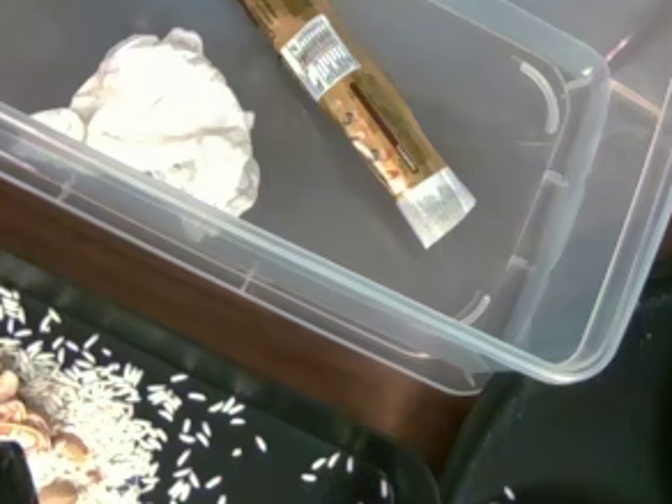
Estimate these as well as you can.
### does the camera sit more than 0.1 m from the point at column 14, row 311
yes

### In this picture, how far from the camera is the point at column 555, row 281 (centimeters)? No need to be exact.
The point at column 555, row 281 sits about 31 cm away.

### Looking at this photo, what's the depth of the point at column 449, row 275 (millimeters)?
336 mm, roughly.

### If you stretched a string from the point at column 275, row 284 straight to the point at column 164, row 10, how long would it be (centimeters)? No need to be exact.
Just about 14 cm.

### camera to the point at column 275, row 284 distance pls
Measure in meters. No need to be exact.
Estimated at 0.32 m.

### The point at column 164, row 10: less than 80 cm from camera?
yes

